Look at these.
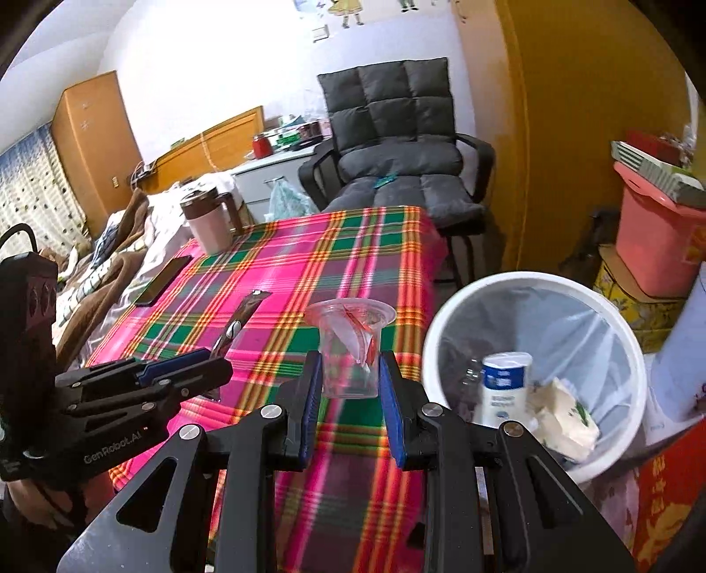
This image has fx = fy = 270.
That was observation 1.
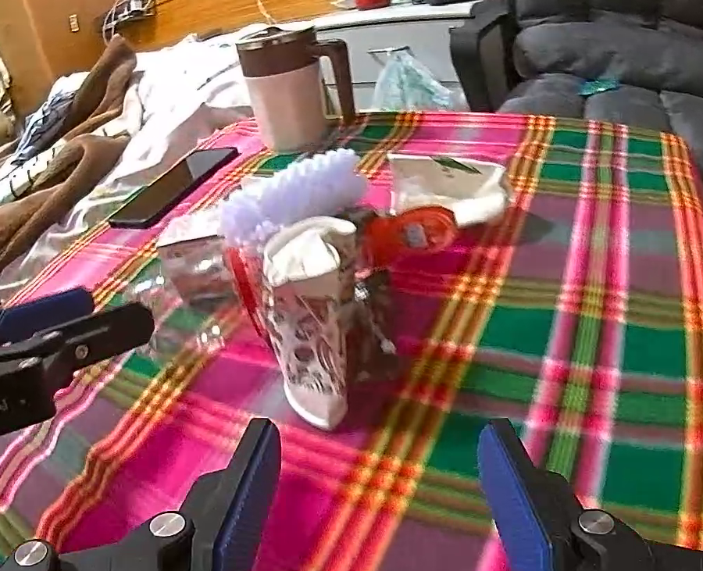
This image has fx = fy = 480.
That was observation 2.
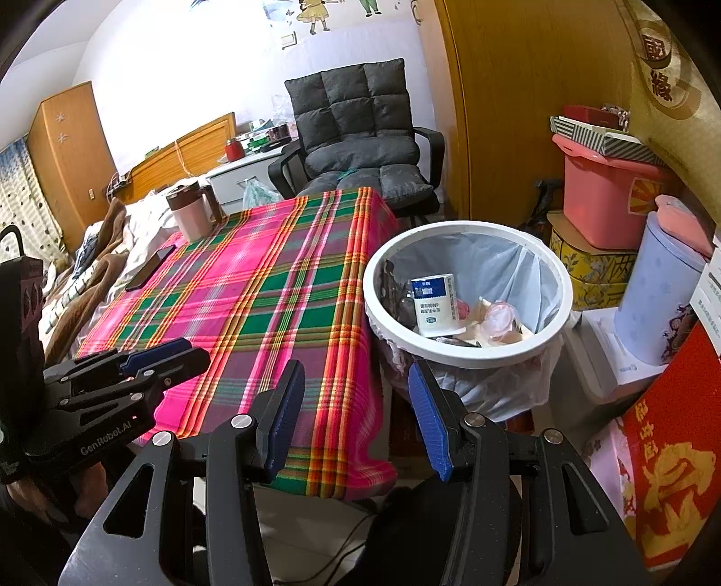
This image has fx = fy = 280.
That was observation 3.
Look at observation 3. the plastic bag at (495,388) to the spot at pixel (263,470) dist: 24.3 centimetres
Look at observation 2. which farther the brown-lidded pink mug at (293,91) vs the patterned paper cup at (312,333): the brown-lidded pink mug
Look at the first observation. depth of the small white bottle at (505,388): 18.3 centimetres
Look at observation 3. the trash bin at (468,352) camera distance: 21.0 centimetres
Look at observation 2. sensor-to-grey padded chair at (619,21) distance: 67.6 centimetres
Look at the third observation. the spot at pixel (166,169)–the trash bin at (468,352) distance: 203.2 centimetres
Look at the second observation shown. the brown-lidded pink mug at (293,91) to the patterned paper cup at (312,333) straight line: 34.9 centimetres
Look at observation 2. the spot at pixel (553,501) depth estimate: 8.0 centimetres
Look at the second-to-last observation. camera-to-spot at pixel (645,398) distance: 19.0 centimetres
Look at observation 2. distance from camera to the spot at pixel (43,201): 72.2 centimetres
